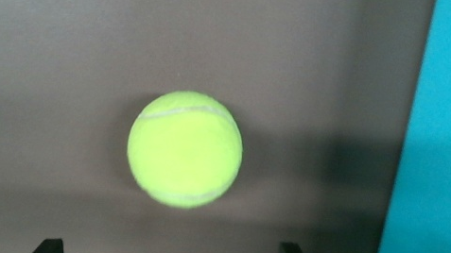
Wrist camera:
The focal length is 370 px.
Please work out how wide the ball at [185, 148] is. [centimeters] The ball at [185, 148]: about 6.6 cm.
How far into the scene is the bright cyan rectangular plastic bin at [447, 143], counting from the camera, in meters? Roughly 0.205 m.
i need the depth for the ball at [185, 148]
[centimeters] Approximately 19.9 cm.
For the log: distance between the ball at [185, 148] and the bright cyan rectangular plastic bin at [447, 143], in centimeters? Estimated: 14.8 cm.
